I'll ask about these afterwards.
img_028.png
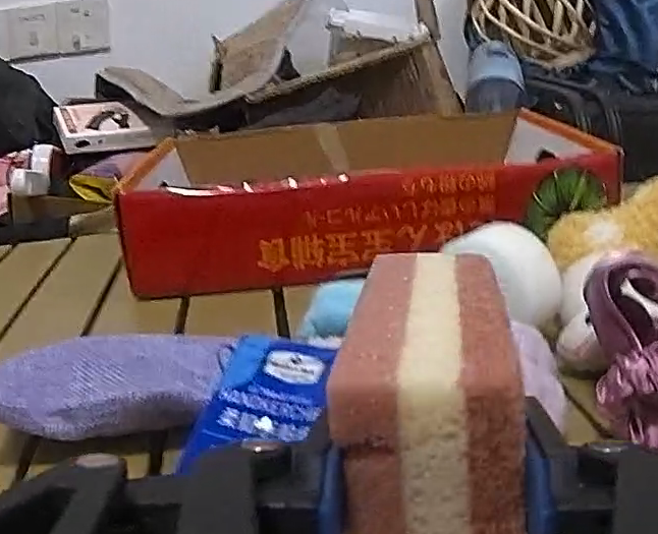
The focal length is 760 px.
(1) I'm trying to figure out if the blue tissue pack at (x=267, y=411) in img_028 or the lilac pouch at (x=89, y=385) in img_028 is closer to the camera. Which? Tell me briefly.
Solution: The blue tissue pack is the nearer one.
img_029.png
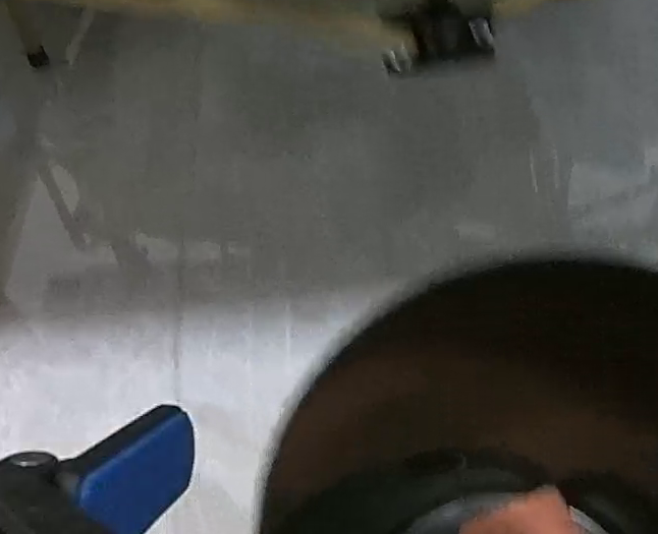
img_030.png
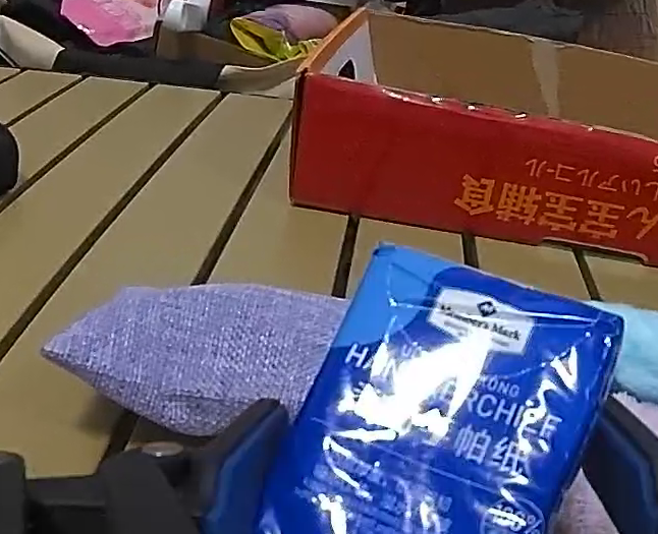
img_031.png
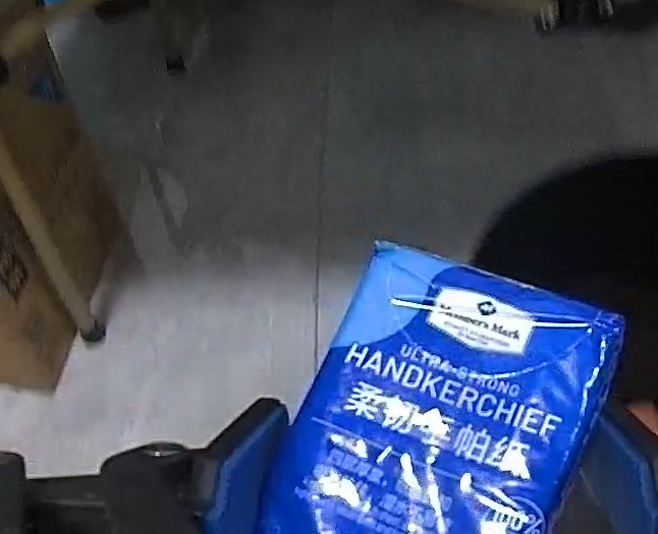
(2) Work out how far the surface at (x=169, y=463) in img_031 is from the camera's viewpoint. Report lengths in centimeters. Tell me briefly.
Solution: Roughly 10.6 cm.
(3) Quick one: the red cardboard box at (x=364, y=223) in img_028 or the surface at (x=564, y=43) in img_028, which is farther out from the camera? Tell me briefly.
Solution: The surface at (x=564, y=43) in img_028.
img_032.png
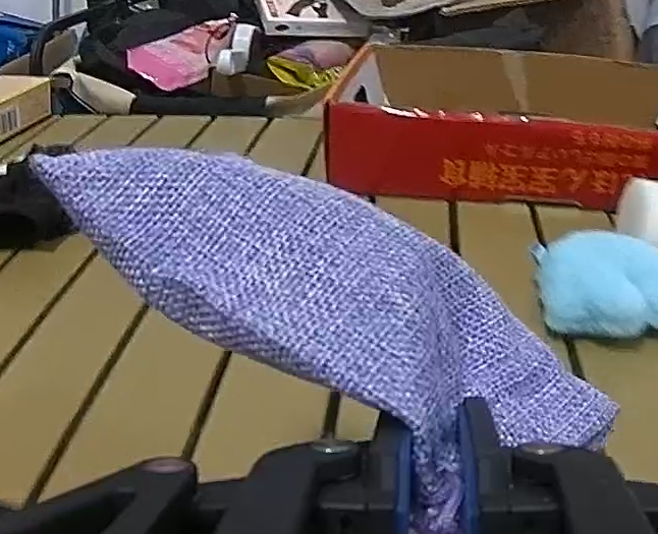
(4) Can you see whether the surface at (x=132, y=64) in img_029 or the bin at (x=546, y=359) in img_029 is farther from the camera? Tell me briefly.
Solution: The more distant is the surface at (x=132, y=64) in img_029.
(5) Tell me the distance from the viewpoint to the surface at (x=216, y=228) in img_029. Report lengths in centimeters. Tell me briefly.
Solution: It's about 67.3 cm away.
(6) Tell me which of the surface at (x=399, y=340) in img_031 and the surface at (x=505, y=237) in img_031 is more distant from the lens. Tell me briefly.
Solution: The surface at (x=505, y=237) in img_031 is the farther one.
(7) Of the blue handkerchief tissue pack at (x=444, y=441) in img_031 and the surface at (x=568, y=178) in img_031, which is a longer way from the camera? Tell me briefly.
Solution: My answer is the surface at (x=568, y=178) in img_031.
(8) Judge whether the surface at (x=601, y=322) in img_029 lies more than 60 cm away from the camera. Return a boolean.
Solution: false
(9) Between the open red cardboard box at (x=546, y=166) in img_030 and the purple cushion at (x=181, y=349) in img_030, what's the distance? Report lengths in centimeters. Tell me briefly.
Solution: Close to 22.3 cm.
